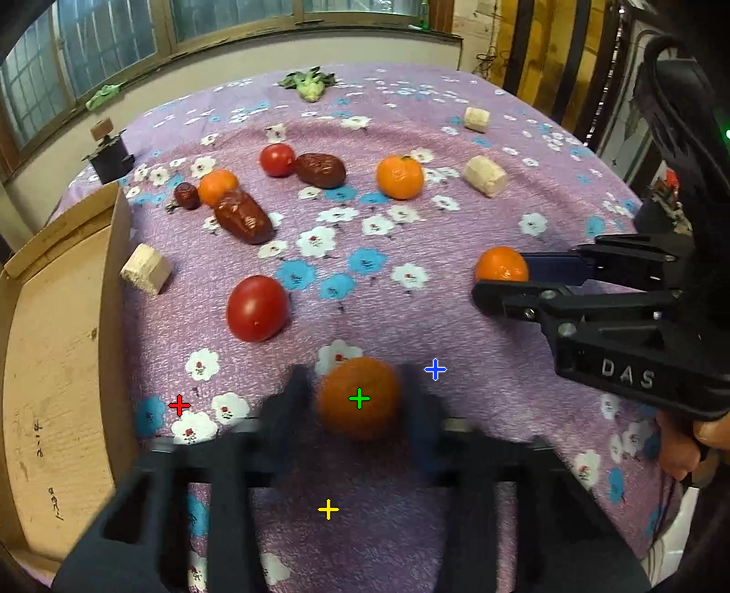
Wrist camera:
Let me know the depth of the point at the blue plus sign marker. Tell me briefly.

12.9cm.

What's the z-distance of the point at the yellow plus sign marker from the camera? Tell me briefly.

9.3cm.

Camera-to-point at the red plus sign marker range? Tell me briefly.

Depth: 11.6cm.

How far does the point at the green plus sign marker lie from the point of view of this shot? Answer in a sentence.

It's about 9.9cm away.

